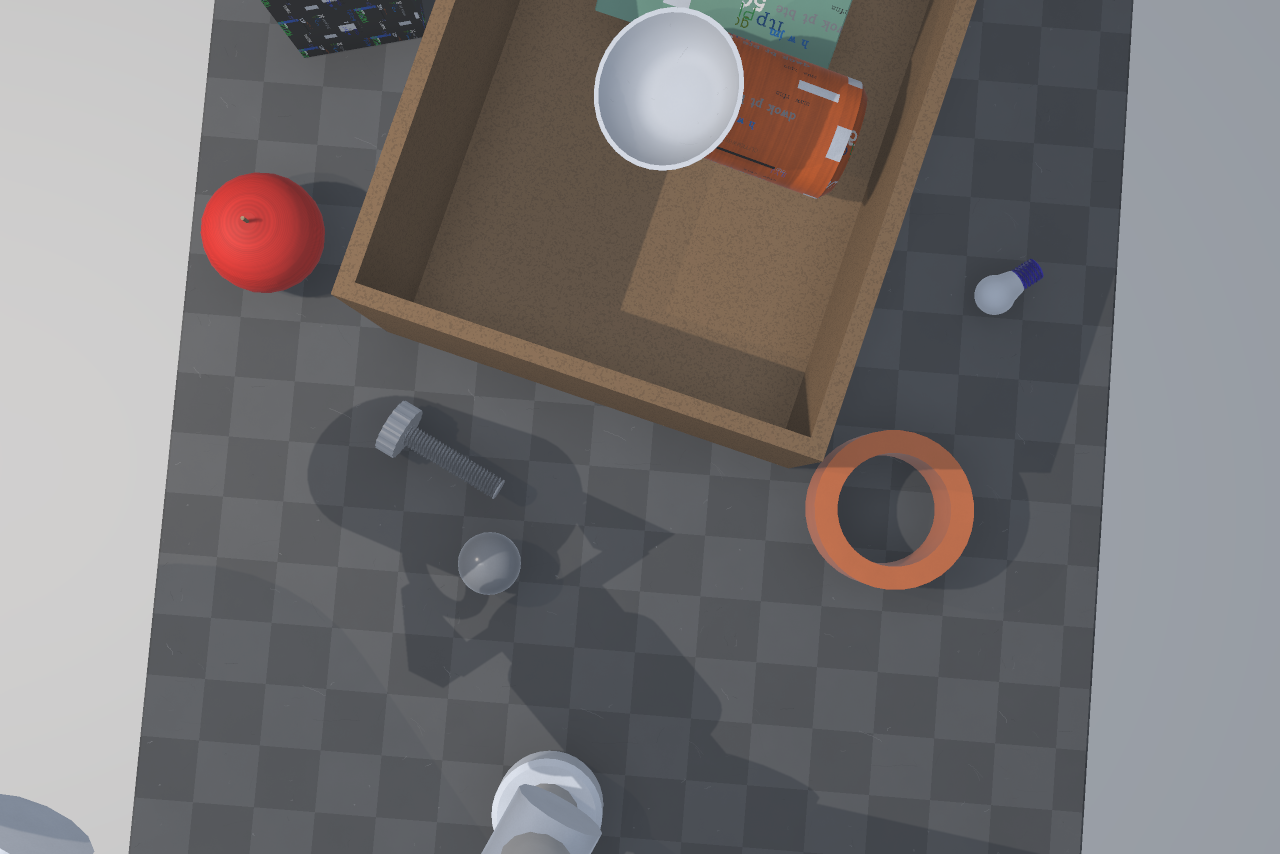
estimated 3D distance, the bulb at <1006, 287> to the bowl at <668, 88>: 27.8 cm
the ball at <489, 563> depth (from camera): 86.3 cm
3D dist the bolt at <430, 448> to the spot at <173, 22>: 107.8 cm
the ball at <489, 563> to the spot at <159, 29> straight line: 115.4 cm
